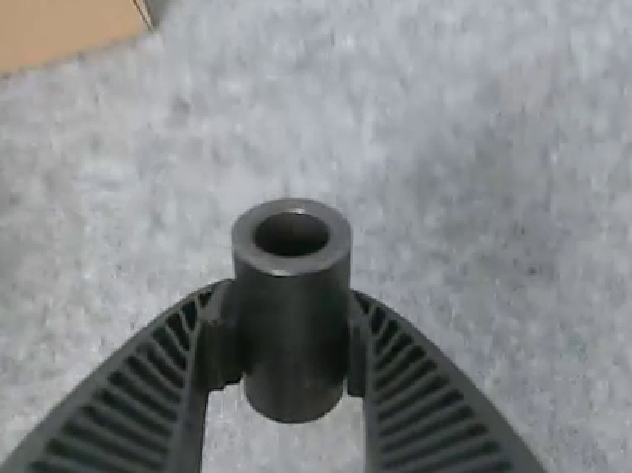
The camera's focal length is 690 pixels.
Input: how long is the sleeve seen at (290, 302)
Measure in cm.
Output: Approximately 4.2 cm.
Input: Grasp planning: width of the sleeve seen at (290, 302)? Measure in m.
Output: Best guess: 0.023 m.
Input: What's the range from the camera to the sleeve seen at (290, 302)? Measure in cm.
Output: About 11.3 cm.
